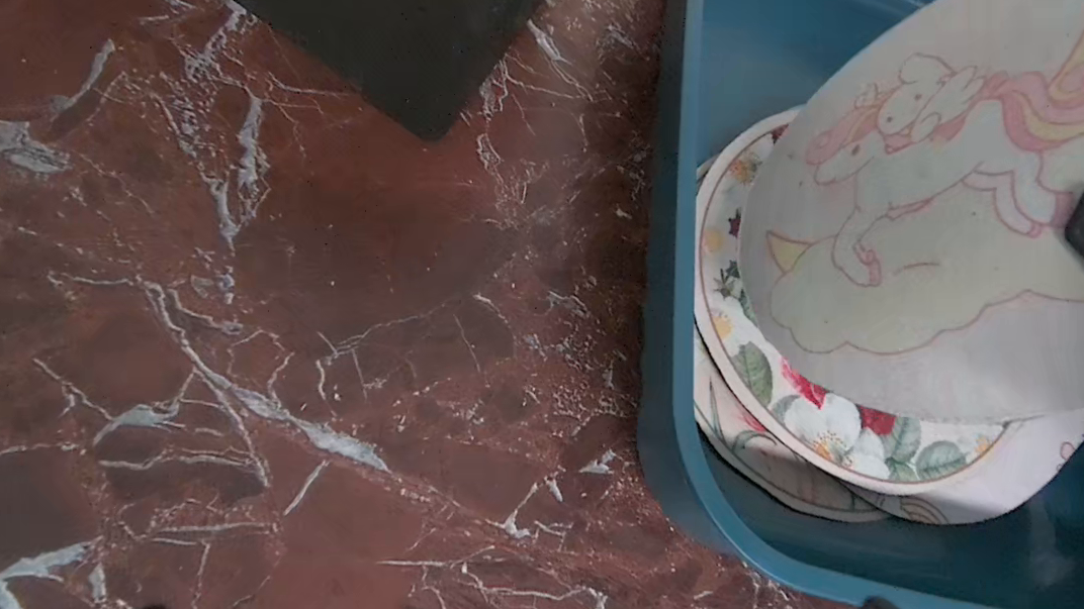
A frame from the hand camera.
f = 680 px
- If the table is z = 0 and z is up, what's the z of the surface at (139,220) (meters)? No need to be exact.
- Its height is 0.00 m.
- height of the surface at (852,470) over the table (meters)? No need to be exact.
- Its height is 0.02 m.
